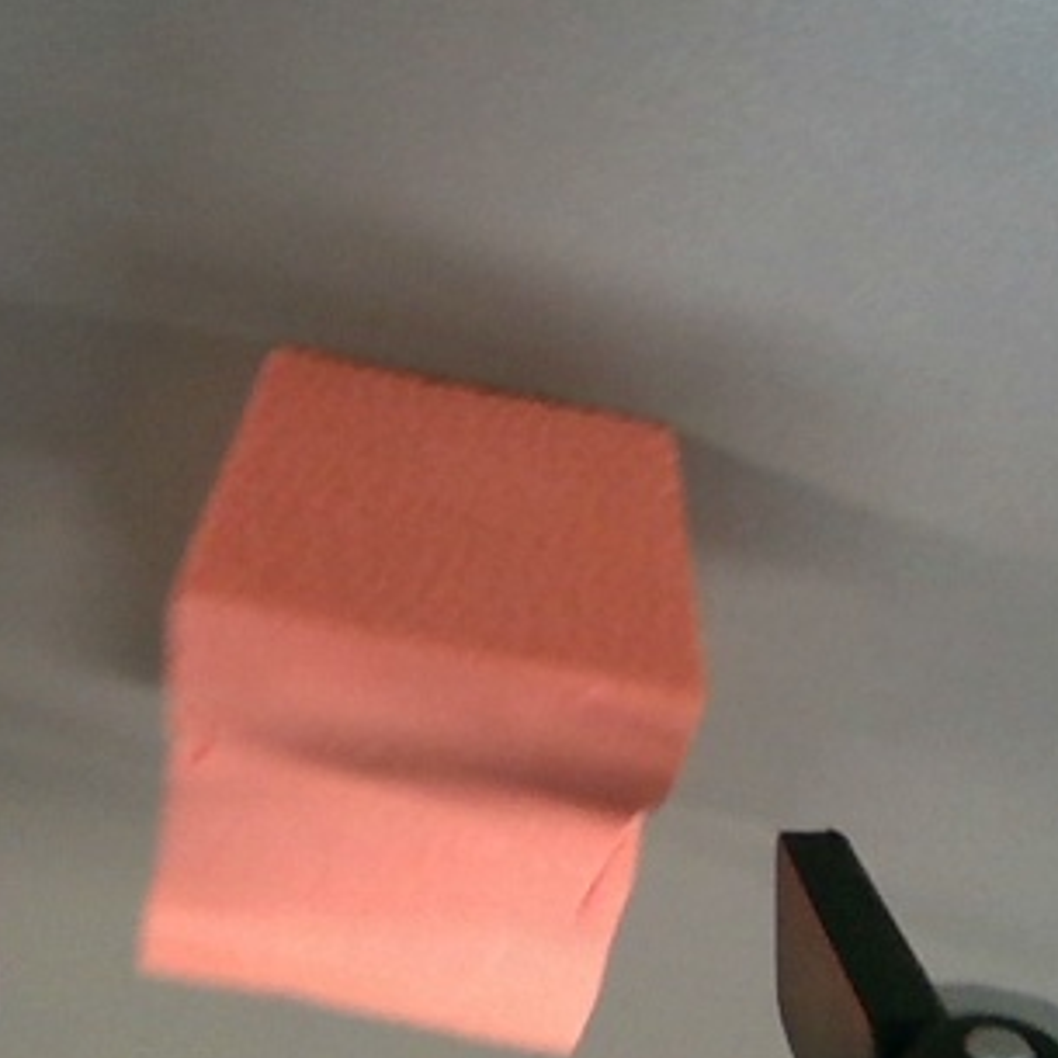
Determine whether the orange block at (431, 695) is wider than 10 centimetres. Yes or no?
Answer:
no
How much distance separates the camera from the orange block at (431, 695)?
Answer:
Depth: 0.147 metres.
